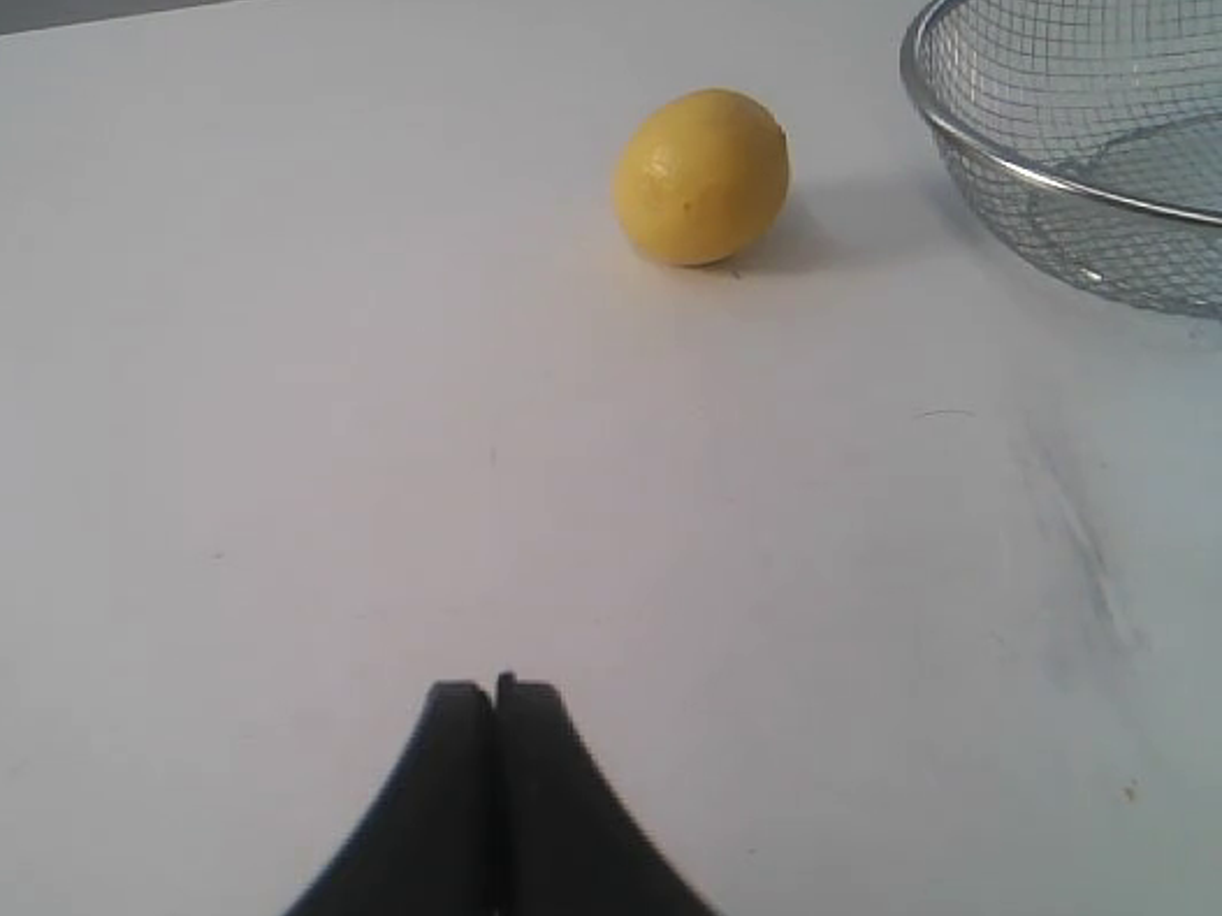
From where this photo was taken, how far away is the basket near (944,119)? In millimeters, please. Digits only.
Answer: 364
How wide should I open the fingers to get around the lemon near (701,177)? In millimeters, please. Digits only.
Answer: 59
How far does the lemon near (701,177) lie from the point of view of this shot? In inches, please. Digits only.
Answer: 14.7
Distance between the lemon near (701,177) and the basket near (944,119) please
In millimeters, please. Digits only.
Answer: 77
